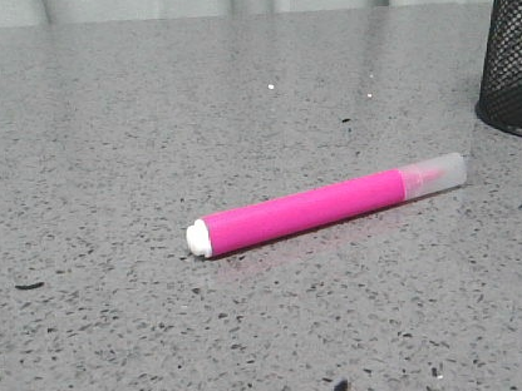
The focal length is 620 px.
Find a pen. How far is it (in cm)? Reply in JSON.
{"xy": [226, 231], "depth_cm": 23.6}
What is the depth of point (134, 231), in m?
0.26
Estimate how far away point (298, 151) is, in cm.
32.6
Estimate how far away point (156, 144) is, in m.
0.33
